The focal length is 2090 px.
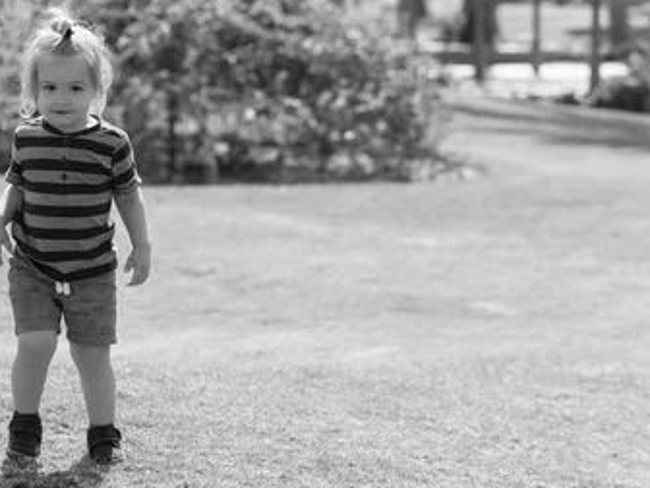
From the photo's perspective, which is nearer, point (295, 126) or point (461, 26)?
point (295, 126)

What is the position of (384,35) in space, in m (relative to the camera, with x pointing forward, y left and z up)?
(18.25, -0.52, 1.82)

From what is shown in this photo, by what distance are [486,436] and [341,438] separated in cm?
61

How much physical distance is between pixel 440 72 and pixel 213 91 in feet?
8.88

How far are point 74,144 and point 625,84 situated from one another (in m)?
20.5

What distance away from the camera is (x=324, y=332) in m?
10.1

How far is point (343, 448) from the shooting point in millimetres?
6340

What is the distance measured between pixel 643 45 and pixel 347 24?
2086cm

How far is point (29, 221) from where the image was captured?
5.53 meters

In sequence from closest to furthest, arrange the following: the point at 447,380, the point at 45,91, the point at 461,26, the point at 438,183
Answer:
the point at 45,91
the point at 447,380
the point at 438,183
the point at 461,26

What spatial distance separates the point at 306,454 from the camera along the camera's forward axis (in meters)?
6.17

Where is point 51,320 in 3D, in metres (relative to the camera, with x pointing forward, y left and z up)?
(5.59, 0.73, -0.20)

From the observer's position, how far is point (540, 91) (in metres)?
28.5

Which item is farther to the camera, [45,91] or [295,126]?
[295,126]

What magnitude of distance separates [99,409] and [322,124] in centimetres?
1141

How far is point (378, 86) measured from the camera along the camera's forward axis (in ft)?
57.2

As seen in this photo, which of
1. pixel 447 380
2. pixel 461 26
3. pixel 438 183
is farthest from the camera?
pixel 461 26

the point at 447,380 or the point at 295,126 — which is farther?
the point at 295,126

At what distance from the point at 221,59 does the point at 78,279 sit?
1147cm

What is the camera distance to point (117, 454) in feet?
19.1

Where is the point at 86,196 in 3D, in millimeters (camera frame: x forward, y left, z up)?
(5513, 632, 125)

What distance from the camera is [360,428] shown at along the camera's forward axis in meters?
6.66

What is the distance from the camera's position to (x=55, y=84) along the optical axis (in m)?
5.47
